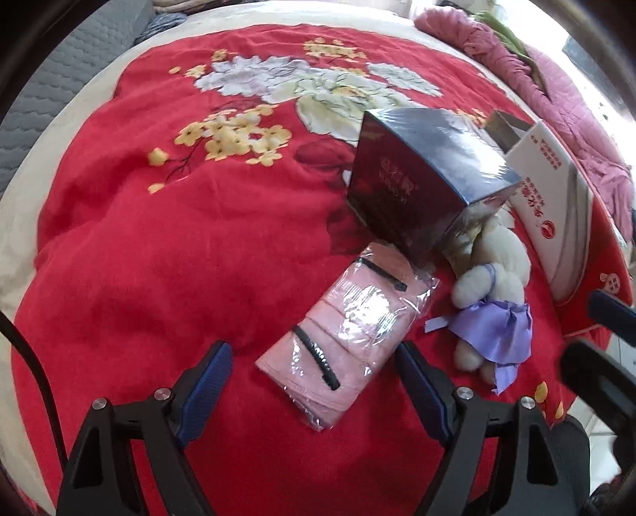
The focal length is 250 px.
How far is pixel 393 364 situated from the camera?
0.373 feet

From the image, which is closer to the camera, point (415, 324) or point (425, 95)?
point (415, 324)

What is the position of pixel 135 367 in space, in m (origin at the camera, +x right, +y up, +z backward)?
(-0.092, -0.046, -0.093)

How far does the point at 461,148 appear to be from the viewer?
3.87 inches

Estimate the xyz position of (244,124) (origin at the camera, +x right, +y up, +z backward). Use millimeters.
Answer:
(-58, 126, -165)

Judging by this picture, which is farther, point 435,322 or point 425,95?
point 425,95

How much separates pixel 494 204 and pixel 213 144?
192 mm

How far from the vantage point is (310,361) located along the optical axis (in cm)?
10.1

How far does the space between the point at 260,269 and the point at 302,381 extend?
5.8 centimetres

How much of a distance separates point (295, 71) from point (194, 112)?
0.136 metres

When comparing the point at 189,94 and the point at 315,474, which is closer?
the point at 315,474

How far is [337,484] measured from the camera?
86 mm

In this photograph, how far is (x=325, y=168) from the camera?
0.159m

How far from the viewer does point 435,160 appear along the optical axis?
0.089 metres

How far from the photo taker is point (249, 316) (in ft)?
0.370

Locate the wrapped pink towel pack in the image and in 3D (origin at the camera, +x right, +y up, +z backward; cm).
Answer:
[344, 335], at (1.3, -2.6, -10.7)

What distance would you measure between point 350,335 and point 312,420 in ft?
0.144

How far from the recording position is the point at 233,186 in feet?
0.448
